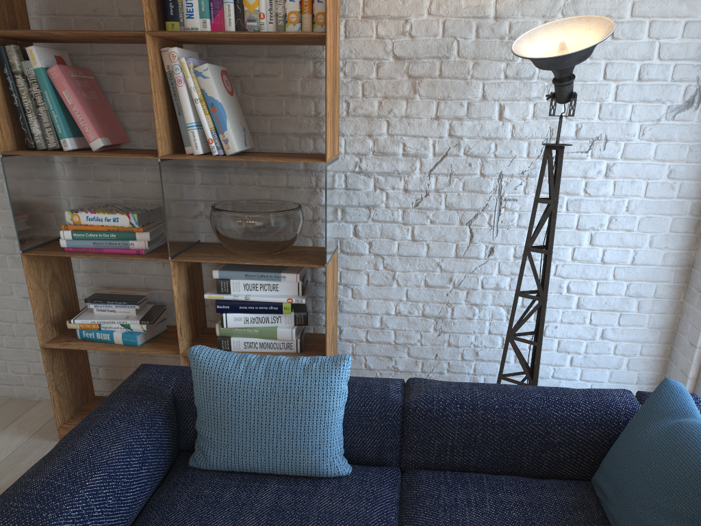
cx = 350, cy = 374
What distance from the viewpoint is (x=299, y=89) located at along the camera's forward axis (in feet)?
8.35

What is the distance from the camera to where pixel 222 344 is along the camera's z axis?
266cm

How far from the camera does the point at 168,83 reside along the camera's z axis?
7.68 ft

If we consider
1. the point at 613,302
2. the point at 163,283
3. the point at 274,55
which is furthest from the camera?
the point at 163,283

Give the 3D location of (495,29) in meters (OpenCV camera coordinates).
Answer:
(0.58, -1.38, 2.38)

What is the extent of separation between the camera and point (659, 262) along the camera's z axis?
2680 mm

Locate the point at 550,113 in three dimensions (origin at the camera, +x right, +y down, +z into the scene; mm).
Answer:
(727, -950, 2173)

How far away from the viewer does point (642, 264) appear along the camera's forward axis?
2.69m

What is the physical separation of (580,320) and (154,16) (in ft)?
7.19

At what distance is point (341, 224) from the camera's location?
276 cm

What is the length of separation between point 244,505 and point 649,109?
2227mm

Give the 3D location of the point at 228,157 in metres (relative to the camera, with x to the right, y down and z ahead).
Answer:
(-0.47, -0.84, 2.31)

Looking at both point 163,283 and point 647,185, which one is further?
point 163,283

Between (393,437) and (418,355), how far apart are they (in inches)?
40.1

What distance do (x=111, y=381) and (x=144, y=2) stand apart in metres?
1.85

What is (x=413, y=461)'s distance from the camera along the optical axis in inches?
81.0

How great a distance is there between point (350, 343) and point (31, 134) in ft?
5.37

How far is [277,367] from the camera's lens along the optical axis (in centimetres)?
188

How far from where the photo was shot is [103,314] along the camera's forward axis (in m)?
2.78

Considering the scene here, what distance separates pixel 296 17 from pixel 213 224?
834 millimetres

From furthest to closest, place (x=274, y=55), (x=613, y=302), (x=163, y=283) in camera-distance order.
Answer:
(x=163, y=283), (x=613, y=302), (x=274, y=55)

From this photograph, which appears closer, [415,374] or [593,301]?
[593,301]
